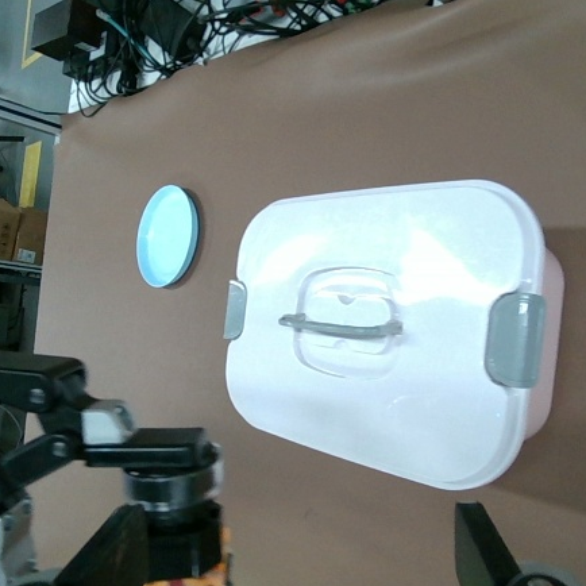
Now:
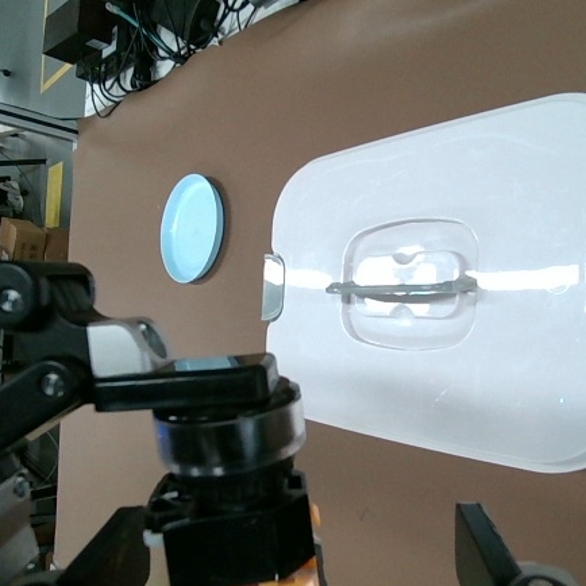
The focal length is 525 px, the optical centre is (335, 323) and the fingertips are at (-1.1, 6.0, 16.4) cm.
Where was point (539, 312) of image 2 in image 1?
[447, 359]
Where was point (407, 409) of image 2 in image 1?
[341, 428]
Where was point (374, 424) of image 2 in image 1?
[315, 439]
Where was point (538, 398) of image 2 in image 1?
[441, 429]
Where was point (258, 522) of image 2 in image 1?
[186, 540]
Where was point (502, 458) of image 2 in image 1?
[413, 475]
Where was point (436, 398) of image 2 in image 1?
[365, 421]
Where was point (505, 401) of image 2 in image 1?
[417, 429]
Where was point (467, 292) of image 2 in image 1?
[395, 334]
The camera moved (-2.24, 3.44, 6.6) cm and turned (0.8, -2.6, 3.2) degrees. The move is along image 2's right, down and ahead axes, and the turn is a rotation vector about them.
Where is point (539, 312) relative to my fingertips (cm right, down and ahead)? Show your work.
In image 1: (447, 359)
Lens distortion: small
Corrected for the turn = (447, 359) rotated by (-0.8, 2.6, -3.2) degrees = (474, 360)
Shift in x = 474 - 539 = -65 px
Pixels from centre = 474 - 335 = 139 px
Depth = (focal length * move right - pixels from centre * move ahead) / shift = (525 * (-2.24) - 139 * 6.6) / (-65) = (-1176 - 917.4) / (-65) = -2093.4 / (-65) = 32.2 cm
Right of the camera = (x - centre x) * depth / focal length = (539 - 335) * 32.2 / 525 = 12.5 cm
Down from the camera = (y - centre y) * depth / focal length = (312 - 323) * 32.2 / 525 = -0.7 cm
Offset = (right, down, depth) - fingertips = (12.5, -0.7, 32.2) - (-1.1, 6.0, 16.4) = (13.6, -6.7, 15.8) cm
If I closed now, would that point be between the fingertips? no
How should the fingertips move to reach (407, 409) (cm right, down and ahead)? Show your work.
In image 1: (341, 428)
Lens distortion: small
Corrected for the turn = (341, 428) rotated by (-0.8, 2.6, -3.2) degrees = (371, 435)
Shift in x = 371 - 407 = -36 px
Pixels from centre = 371 - 335 = 36 px
Depth = (focal length * move right - pixels from centre * move ahead) / shift = (525 * (-2.24) - 36 * 6.6) / (-36) = (-1176 - 237.6) / (-36) = -1413.6 / (-36) = 39.3 cm
Right of the camera = (x - centre x) * depth / focal length = (407 - 335) * 39.3 / 525 = 5.4 cm
Down from the camera = (y - centre y) * depth / focal length = (409 - 323) * 39.3 / 525 = 6.4 cm
Offset = (right, down, depth) - fingertips = (5.4, 6.4, 39.3) - (-1.1, 6.0, 16.4) = (6.5, 0.4, 22.9) cm
If I closed now, would that point be between the fingertips? no
